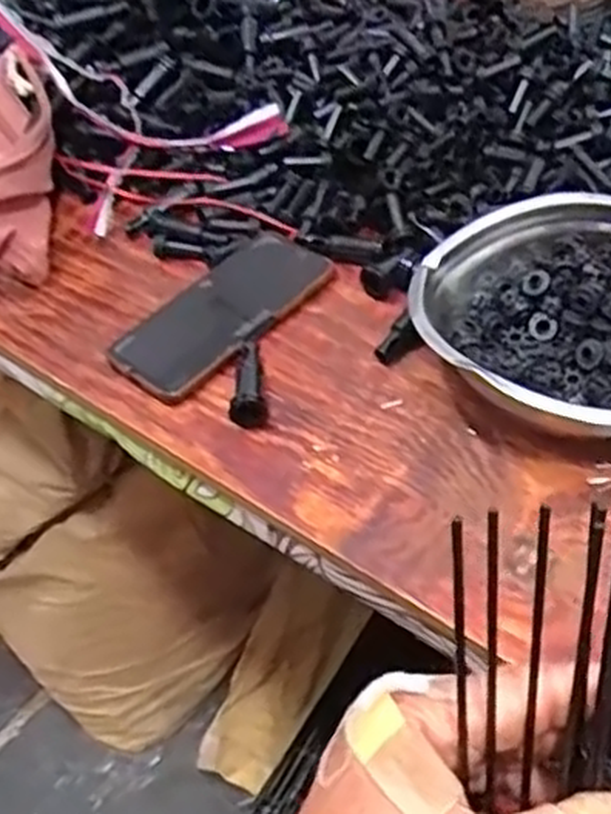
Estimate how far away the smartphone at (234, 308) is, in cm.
63.5
